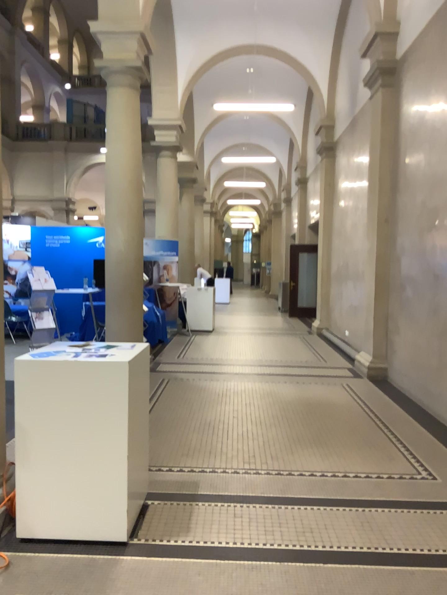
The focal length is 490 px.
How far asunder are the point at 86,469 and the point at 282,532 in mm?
1139

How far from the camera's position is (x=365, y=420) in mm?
4723

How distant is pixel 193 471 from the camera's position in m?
3.56

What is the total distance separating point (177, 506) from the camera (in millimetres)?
3025

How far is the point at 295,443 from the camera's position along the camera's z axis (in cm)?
412

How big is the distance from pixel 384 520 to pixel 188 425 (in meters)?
2.05

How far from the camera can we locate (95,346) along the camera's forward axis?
9.43 feet

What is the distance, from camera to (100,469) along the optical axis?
103 inches

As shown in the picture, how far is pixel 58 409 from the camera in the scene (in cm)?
260

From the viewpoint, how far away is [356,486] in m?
3.38

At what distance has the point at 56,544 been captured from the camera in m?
2.60

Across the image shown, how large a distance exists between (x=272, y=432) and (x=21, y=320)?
2393mm

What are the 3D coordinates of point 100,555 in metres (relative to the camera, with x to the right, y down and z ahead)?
(-0.62, 1.34, 2.50)

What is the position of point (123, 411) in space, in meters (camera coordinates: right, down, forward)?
(-0.52, 0.63, 2.59)

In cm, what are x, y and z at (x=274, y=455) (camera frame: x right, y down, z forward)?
(41, 129, 388)

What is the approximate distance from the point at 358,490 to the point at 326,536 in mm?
669
